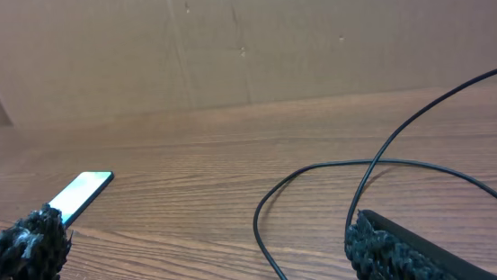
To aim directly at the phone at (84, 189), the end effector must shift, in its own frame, down.
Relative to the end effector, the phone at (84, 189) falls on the left.
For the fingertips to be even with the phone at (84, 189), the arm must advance 0.31 m.
